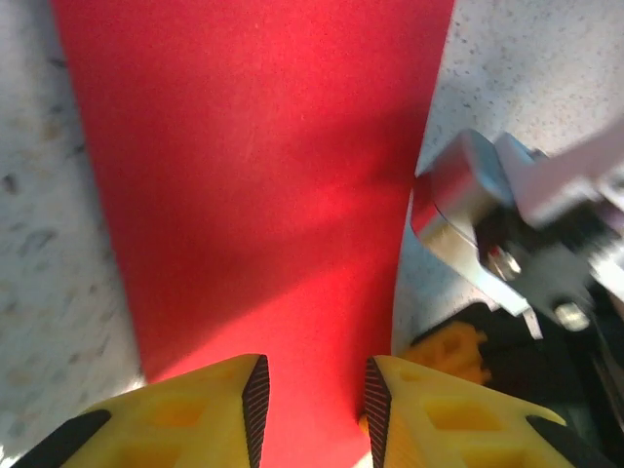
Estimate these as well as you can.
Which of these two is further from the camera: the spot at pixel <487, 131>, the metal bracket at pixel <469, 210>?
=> the spot at pixel <487, 131>
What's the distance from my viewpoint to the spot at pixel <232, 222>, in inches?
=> roughly 4.2 inches
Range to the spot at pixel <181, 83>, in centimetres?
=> roughly 9.1 centimetres
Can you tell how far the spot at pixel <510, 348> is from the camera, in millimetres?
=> roughly 123 millimetres
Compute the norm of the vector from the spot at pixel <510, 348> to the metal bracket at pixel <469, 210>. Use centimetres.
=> roughly 6.2 centimetres
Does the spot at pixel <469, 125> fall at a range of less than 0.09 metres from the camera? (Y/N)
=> N
